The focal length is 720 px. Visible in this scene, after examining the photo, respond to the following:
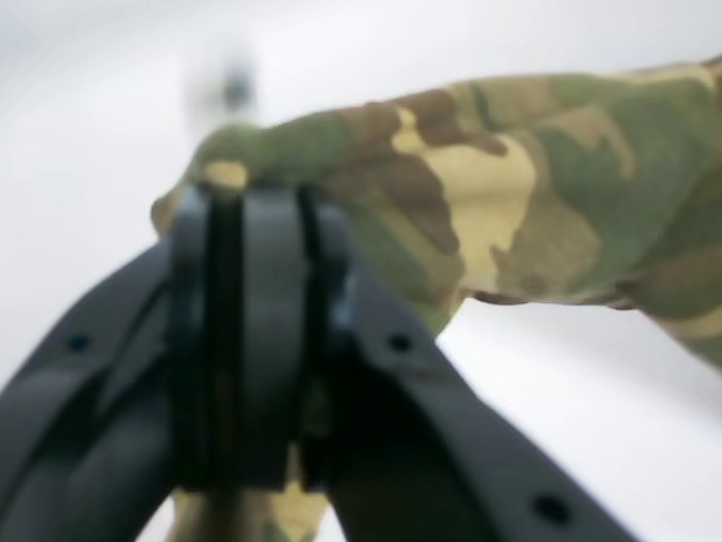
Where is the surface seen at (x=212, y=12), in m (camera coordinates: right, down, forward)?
(-0.124, -0.214, 0.581)

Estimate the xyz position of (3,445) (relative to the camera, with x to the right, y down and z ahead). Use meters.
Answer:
(-0.035, 0.017, 0.065)

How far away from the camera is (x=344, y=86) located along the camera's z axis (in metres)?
0.558

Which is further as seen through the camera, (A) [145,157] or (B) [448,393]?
(A) [145,157]

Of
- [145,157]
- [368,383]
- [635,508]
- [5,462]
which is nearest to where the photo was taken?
[5,462]

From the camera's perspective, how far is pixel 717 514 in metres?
0.385

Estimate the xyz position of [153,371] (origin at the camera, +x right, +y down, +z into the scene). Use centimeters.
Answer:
(-2.6, 1.2, 8.6)

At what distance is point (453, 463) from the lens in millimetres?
71

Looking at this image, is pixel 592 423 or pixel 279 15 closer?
pixel 592 423

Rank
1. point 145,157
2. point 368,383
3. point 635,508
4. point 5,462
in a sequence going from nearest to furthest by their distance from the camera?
point 5,462, point 368,383, point 635,508, point 145,157

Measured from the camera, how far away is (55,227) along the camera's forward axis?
554mm

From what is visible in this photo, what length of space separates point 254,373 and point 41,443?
0.102 feet

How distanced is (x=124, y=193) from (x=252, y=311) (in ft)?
1.666

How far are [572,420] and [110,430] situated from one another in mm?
374

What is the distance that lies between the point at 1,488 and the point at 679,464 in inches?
15.68

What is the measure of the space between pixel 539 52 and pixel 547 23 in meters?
0.025

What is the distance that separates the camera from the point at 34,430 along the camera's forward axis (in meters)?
0.067

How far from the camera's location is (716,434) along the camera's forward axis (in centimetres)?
40.1

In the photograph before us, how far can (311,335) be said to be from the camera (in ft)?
0.313

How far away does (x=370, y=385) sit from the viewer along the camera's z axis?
0.286 ft

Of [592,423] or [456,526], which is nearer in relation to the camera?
[456,526]

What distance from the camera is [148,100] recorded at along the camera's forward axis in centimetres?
59.6

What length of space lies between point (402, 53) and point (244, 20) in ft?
0.439
